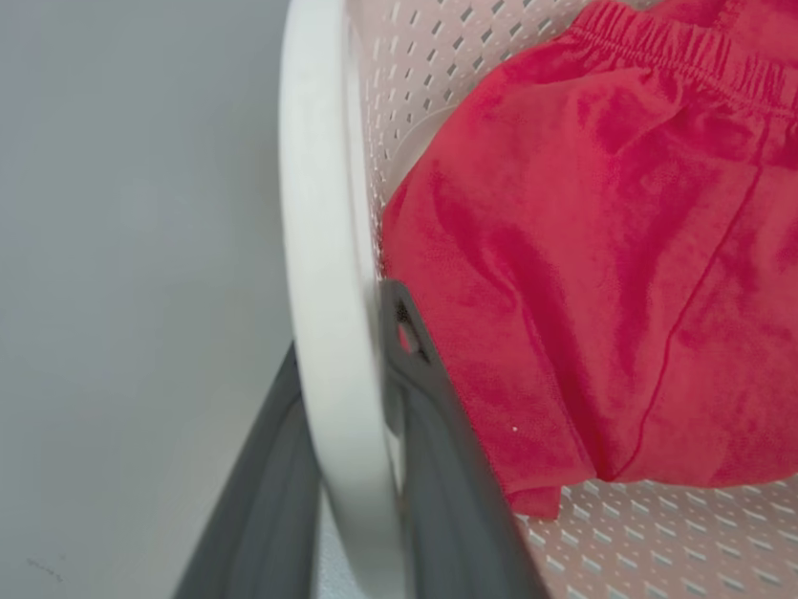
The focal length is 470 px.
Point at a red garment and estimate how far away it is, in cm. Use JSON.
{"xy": [673, 257], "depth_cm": 17.7}
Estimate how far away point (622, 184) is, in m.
0.183
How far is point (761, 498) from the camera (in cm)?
18.3
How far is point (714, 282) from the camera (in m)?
0.176
